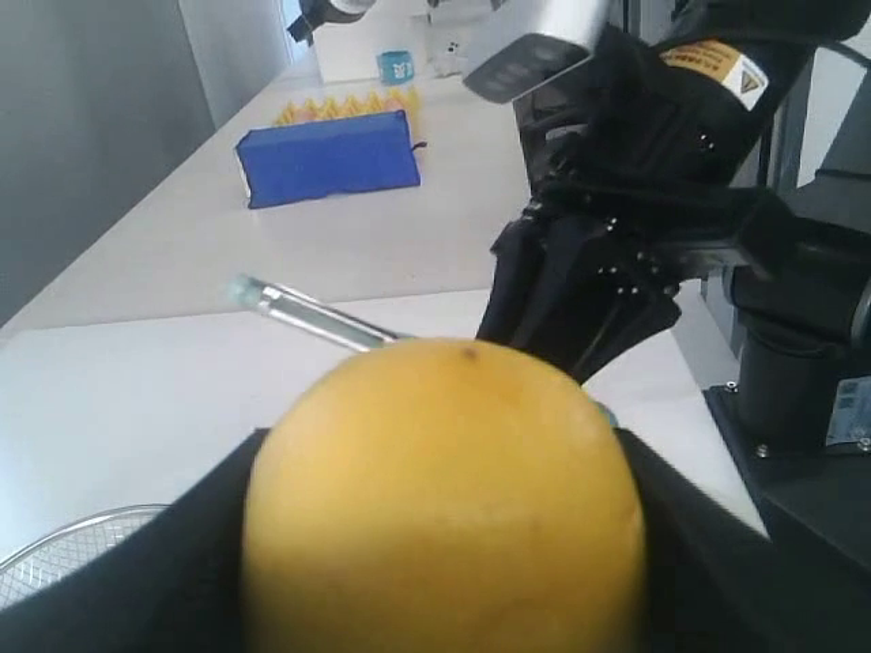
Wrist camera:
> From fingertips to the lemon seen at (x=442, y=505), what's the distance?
4.2 cm
